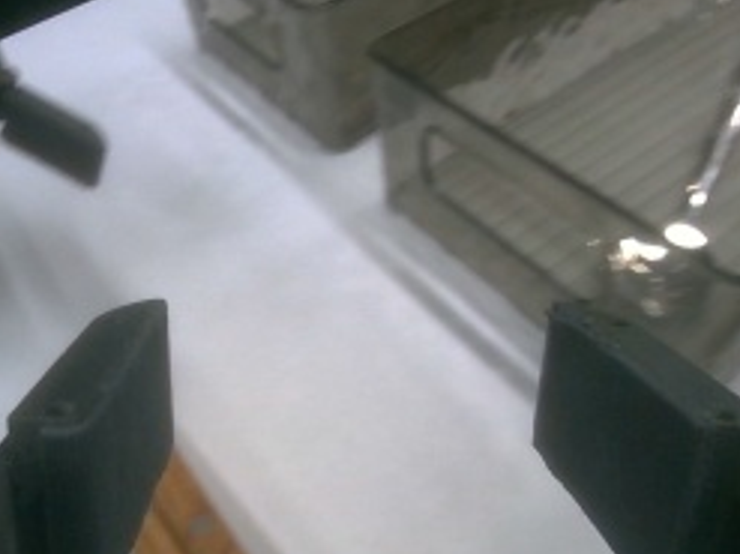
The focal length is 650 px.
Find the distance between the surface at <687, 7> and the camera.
That's 37.3 centimetres.
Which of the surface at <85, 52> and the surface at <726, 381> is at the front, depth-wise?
Closer: the surface at <726, 381>
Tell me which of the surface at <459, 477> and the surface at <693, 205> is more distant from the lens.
The surface at <693, 205> is the more distant one.
